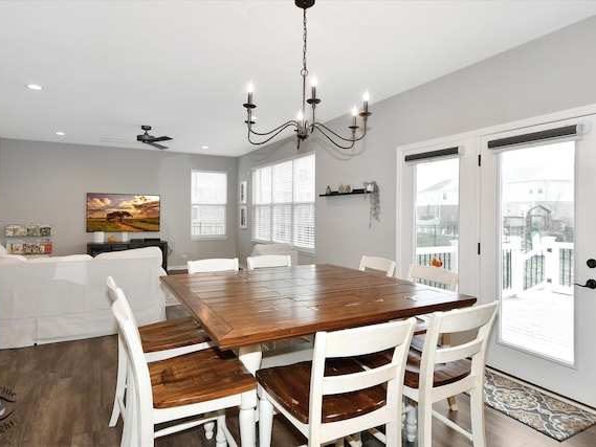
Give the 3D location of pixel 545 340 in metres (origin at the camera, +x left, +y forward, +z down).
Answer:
(-1.88, 2.80, 0.89)

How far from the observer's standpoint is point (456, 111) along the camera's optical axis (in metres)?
3.44

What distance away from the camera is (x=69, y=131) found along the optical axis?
6044mm

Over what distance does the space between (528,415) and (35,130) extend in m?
7.45

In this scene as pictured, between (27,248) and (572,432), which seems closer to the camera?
(572,432)

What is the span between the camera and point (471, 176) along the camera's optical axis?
130 inches

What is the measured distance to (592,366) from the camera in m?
2.50

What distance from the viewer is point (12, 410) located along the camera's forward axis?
2368 millimetres

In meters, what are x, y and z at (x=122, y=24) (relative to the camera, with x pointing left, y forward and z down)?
(1.28, 2.62, -1.45)

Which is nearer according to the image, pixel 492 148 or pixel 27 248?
pixel 492 148

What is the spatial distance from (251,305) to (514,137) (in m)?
2.49

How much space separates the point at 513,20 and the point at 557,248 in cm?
167

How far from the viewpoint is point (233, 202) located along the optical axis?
28.6ft

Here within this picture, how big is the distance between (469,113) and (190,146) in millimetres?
5486

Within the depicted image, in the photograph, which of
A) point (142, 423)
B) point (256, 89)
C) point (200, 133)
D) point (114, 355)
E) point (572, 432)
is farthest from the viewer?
point (200, 133)

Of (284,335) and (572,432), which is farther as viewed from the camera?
(572,432)

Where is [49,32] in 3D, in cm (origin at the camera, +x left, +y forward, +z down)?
(189, 273, -145)

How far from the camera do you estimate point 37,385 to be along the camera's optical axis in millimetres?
2715

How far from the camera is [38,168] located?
687 cm

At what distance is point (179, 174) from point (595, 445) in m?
7.78

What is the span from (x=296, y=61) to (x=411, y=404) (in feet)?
9.31

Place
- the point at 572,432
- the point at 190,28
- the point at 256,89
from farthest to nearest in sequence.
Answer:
the point at 256,89 → the point at 190,28 → the point at 572,432

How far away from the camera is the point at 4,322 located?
3.43 metres
